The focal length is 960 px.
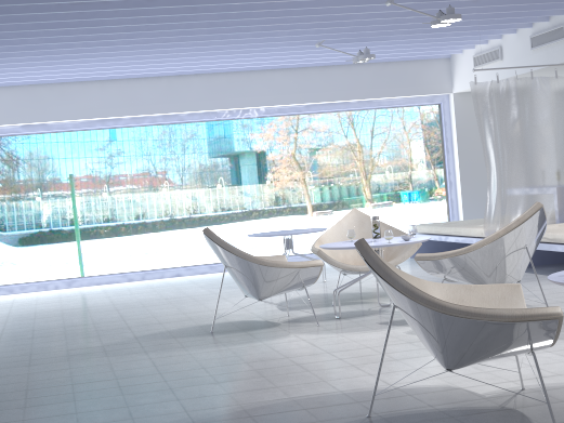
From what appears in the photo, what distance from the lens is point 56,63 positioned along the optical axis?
9.87 meters

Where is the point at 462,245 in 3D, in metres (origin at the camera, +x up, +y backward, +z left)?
(-0.41, -11.81, -2.20)

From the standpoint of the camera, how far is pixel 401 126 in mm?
14191

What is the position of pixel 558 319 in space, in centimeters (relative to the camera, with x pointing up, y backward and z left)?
(-40, -361, -102)

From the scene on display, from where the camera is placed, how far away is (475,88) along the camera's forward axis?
31.2 ft

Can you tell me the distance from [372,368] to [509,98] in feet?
17.0

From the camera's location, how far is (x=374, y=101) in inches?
486

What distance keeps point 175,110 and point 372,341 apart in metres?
6.27

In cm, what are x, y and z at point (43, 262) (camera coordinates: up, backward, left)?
(-69, -1296, 325)

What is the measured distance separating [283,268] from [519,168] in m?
3.90

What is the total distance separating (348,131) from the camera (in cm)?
1399

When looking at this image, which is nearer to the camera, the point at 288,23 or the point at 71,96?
the point at 288,23

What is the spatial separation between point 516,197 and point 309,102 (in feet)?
10.9

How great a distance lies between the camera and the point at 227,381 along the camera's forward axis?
5.07m

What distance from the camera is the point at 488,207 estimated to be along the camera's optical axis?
9.60 meters

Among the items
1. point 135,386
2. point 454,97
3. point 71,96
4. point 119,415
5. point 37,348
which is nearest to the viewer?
point 119,415

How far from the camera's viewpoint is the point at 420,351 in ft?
18.1

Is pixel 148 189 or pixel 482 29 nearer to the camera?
pixel 482 29

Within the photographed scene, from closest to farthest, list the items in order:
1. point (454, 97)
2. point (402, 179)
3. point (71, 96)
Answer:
point (71, 96)
point (454, 97)
point (402, 179)

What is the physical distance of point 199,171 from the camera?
44.2 ft

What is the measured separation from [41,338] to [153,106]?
15.7 feet

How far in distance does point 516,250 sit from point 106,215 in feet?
25.8

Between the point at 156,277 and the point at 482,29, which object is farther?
the point at 156,277
